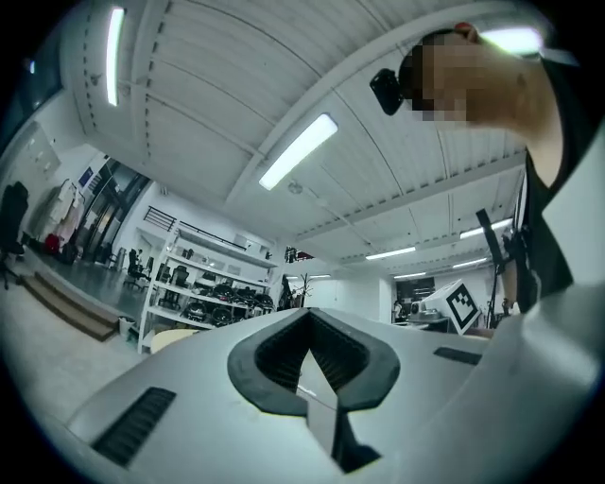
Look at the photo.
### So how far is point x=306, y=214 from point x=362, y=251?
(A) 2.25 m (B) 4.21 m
(A)

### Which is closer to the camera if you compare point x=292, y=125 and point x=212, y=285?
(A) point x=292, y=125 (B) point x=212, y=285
(A)

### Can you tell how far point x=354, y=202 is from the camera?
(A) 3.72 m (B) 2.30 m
(B)

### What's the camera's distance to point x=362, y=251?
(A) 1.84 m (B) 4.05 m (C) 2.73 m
(B)

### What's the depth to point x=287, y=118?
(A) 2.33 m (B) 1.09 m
(B)

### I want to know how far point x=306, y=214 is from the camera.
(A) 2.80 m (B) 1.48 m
(A)

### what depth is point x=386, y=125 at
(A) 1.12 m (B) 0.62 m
(A)

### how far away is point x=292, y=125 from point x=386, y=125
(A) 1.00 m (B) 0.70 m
(A)

